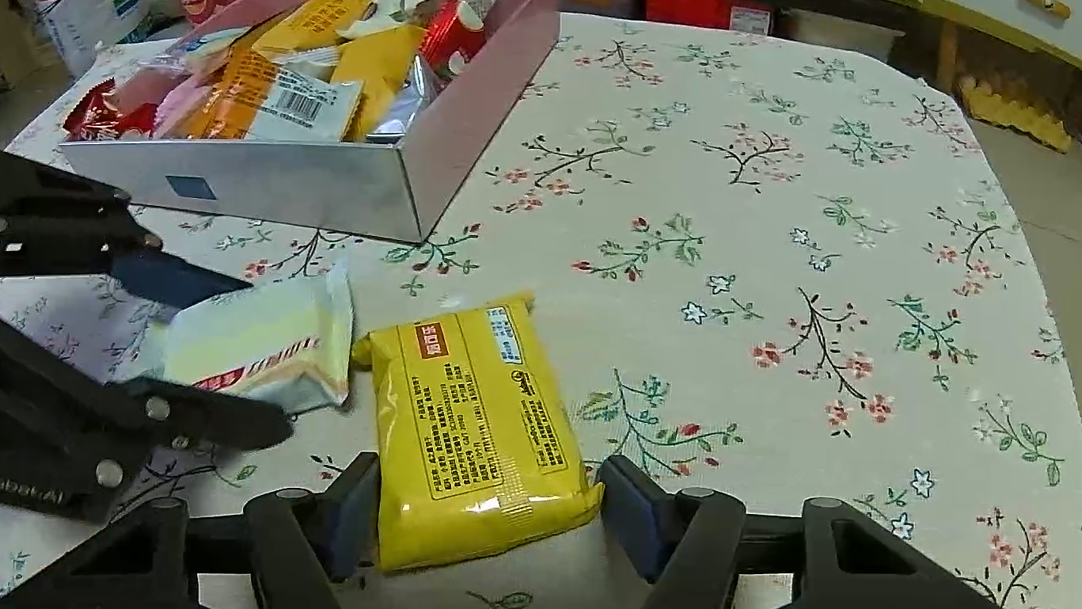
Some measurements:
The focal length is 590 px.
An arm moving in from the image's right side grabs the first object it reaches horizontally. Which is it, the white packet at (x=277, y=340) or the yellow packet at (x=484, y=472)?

the yellow packet

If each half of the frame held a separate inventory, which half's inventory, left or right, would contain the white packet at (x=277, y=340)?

left

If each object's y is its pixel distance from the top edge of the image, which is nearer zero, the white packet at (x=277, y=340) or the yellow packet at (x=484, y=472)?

the white packet

